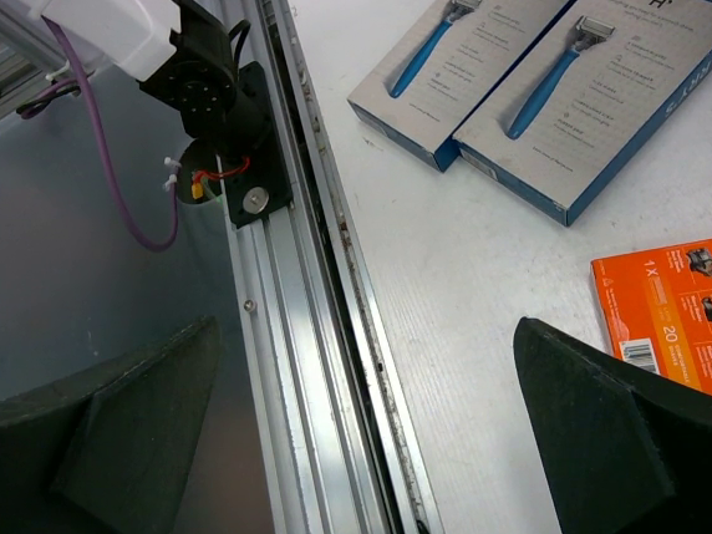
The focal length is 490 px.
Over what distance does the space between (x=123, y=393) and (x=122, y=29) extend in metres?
0.347

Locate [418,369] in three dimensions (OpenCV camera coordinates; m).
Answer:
(0.048, 0.078, 0.374)

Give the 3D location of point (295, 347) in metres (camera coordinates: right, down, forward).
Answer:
(-0.052, 0.070, 0.426)

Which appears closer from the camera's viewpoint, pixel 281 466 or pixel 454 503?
pixel 454 503

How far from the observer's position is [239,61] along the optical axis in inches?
22.61

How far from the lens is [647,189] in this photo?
0.349 meters

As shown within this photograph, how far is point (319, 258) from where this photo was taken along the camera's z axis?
0.447m

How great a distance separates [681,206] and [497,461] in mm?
220

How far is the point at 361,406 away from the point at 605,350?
185mm

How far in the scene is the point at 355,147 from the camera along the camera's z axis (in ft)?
1.536

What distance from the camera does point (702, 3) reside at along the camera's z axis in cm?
34.2

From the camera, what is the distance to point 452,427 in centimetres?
35.1

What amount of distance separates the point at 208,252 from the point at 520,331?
0.410m

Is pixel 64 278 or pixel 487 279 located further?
pixel 64 278

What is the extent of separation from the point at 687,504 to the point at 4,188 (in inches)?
33.08

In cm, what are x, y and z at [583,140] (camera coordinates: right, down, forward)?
(16.3, -9.1, 34.5)

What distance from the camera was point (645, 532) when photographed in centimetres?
7.6

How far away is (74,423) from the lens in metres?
0.080

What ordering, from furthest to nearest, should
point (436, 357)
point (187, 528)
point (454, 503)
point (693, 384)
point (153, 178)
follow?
point (153, 178), point (187, 528), point (436, 357), point (454, 503), point (693, 384)

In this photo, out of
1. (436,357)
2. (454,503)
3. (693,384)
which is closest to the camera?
(693,384)

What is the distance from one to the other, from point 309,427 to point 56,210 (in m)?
0.459

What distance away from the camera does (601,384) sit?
8.9cm

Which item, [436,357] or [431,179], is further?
[431,179]
